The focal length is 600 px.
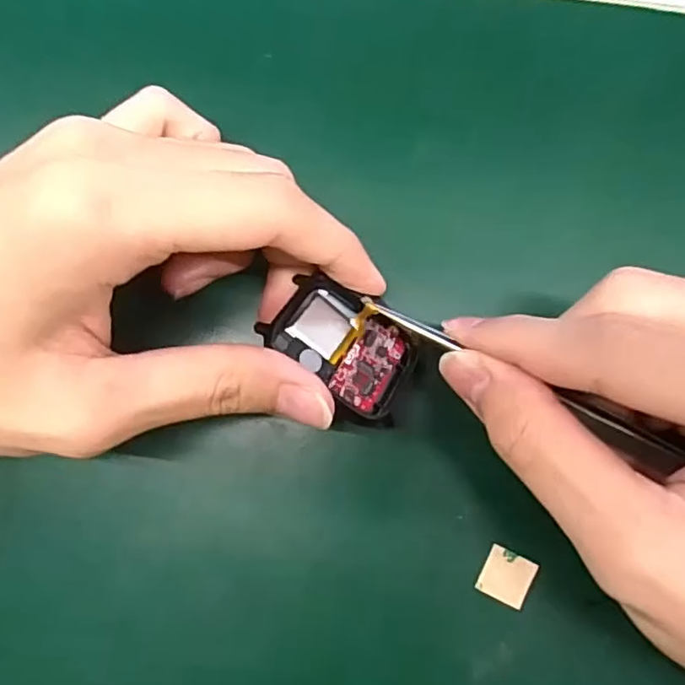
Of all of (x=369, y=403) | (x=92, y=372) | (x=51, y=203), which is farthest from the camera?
(x=369, y=403)

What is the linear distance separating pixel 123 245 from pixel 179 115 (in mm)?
76

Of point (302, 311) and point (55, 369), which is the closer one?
point (55, 369)

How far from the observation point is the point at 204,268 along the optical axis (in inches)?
7.32

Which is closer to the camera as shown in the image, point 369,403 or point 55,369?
point 55,369

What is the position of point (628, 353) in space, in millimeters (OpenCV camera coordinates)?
(65, 3, 136)

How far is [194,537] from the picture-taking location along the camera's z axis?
194mm

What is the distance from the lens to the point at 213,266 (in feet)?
0.61

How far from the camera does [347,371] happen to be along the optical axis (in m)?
0.18

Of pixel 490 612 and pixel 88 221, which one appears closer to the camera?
pixel 88 221

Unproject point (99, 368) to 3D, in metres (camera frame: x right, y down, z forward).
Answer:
(-0.061, 0.006, 0.151)

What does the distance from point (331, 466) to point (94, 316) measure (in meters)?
0.09

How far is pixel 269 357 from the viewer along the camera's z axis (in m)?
0.16

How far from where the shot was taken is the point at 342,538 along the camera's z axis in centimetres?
19.6

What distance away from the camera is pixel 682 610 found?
0.13 meters

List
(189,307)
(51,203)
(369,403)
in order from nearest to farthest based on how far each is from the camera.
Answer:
1. (51,203)
2. (369,403)
3. (189,307)

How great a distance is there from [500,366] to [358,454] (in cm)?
6.2

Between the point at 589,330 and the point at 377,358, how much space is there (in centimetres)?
6.3

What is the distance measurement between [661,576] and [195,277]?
14.7 cm

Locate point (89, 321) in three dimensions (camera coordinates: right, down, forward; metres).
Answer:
(-0.063, -0.005, 0.149)

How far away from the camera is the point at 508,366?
0.527 ft

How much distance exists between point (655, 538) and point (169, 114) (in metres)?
0.18

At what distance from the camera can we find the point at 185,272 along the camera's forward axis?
0.18 meters
